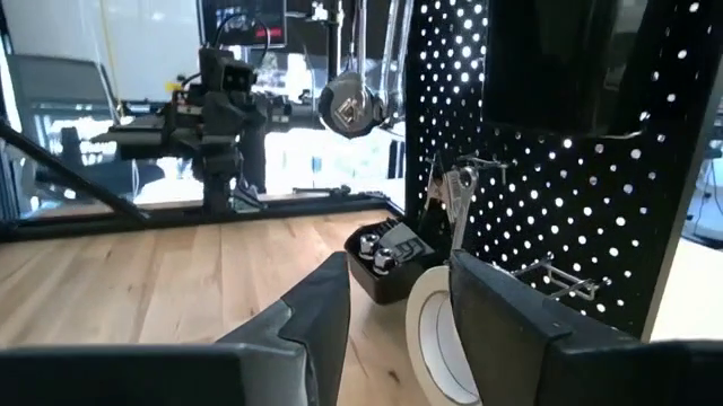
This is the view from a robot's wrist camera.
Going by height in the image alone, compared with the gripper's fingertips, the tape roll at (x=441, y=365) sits lower.
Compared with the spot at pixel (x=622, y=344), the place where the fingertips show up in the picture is higher.
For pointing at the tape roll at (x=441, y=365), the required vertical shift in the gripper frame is down.
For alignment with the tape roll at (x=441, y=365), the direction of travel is right.
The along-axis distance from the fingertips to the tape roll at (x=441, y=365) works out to 13.7 cm.
